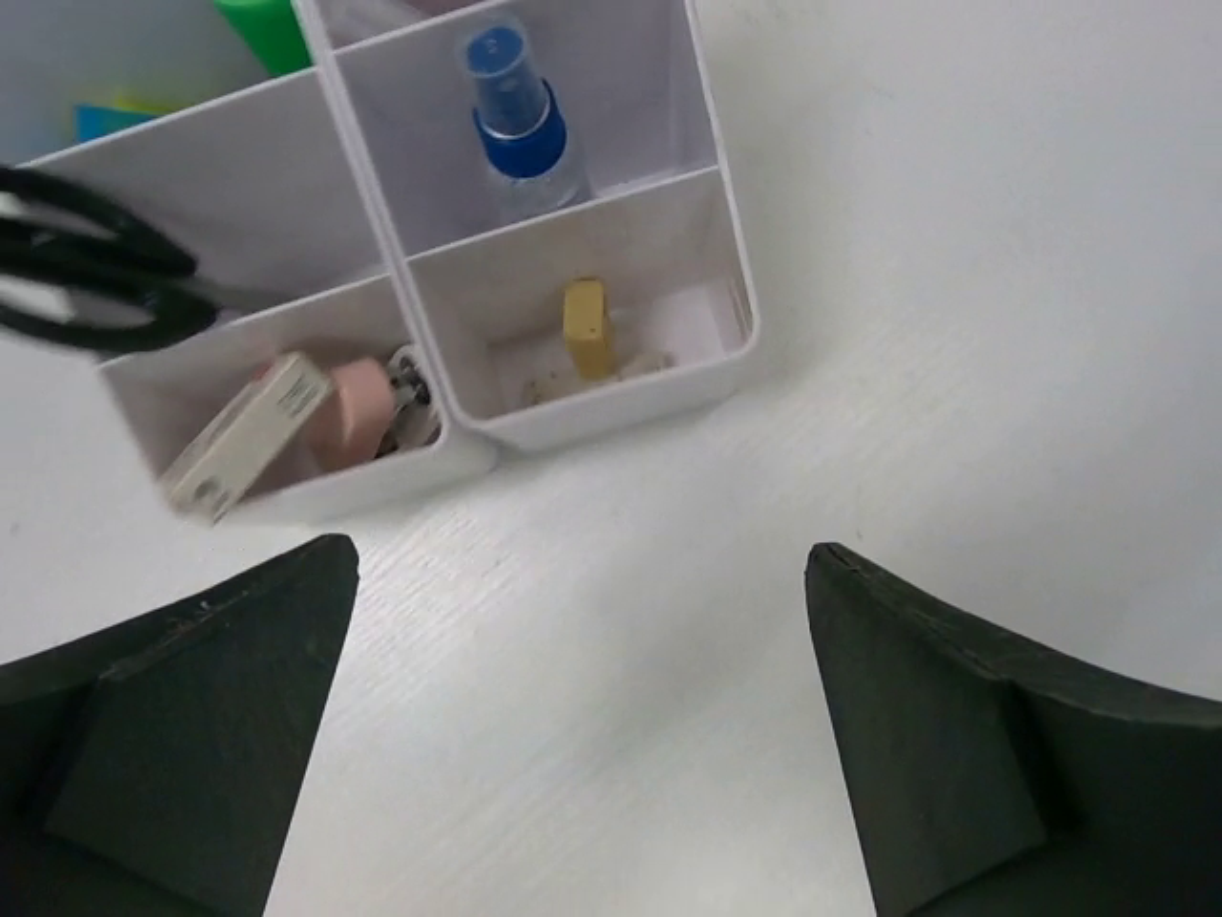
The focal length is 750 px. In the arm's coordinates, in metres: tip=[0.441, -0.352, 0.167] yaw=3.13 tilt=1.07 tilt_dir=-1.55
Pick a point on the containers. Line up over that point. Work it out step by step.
Containers: at (615, 404)
Going straight down, the gripper lands at: (612, 581)
Gap right in the picture ≈ 0.004 m
Gap up in the picture ≈ 0.053 m
Picture right, in the arm's axes = (cos(yaw), sin(yaw)) = (cos(3.13), sin(3.13)) = (-1.000, 0.012)
Picture up, in the arm's axes = (-sin(yaw), cos(yaw)) = (-0.012, -1.000)
Move = gap right × picture right + gap up × picture up = 0.004 × (-1.000, 0.012) + 0.053 × (-0.012, -1.000) = (-0.005, -0.053) m
Goal = tip + move = (0.441, -0.352) + (-0.005, -0.053) = (0.436, -0.405) m
Length of the move = √((-0.005)² + (-0.053)²) = 0.053 m
Lined up before the move (within 0.02 m)? 0.053 ≥ 0.02, so no
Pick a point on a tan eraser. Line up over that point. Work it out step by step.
Tan eraser: at (587, 325)
Going straight down, the gripper lands at: (612, 581)
Gap right in the picture ≈ -0.006 m
Gap up in the picture ≈ 0.081 m
Picture right, in the arm's axes = (cos(yaw), sin(yaw)) = (cos(3.13), sin(3.13)) = (-1.000, 0.012)
Picture up, in the arm's axes = (-sin(yaw), cos(yaw)) = (-0.012, -1.000)
Move = gap right × picture right + gap up × picture up = -0.006 × (-1.000, 0.012) + 0.081 × (-0.012, -1.000) = (0.005, -0.081) m
Goal = tip + move = (0.441, -0.352) + (0.005, -0.081) = (0.446, -0.433) m
Length of the move = √(0.005² + (-0.081)²) = 0.081 m
Lined up before the move (within 0.02 m)? 0.081 ≥ 0.02, so no
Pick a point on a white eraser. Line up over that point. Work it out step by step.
White eraser: at (245, 438)
Going straight down, the gripper lands at: (612, 581)
Gap right in the picture ≈ -0.100 m
Gap up in the picture ≈ 0.037 m
Picture right, in the arm's axes = (cos(yaw), sin(yaw)) = (cos(3.13), sin(3.13)) = (-1.000, 0.012)
Picture up, in the arm's axes = (-sin(yaw), cos(yaw)) = (-0.012, -1.000)
Move = gap right × picture right + gap up × picture up = -0.100 × (-1.000, 0.012) + 0.037 × (-0.012, -1.000) = (0.100, -0.038) m
Goal = tip + move = (0.441, -0.352) + (0.100, -0.038) = (0.541, -0.390) m
Length of the move = √(0.100² + (-0.038)²) = 0.107 m
Lined up before the move (within 0.02 m)? 0.107 ≥ 0.02, so no
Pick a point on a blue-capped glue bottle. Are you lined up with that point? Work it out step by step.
Blue-capped glue bottle: at (512, 121)
Going straight down, the gripper lands at: (612, 581)
Gap right in the picture ≈ -0.018 m
Gap up in the picture ≈ 0.107 m
Picture right, in the arm's axes = (cos(yaw), sin(yaw)) = (cos(3.13), sin(3.13)) = (-1.000, 0.012)
Picture up, in the arm's axes = (-sin(yaw), cos(yaw)) = (-0.012, -1.000)
Move = gap right × picture right + gap up × picture up = -0.018 × (-1.000, 0.012) + 0.107 × (-0.012, -1.000) = (0.017, -0.107) m
Goal = tip + move = (0.441, -0.352) + (0.017, -0.107) = (0.458, -0.459) m
Length of the move = √(0.017² + (-0.107)²) = 0.108 m
Lined up (within 0.02 m)? 0.108 ≥ 0.02, so no
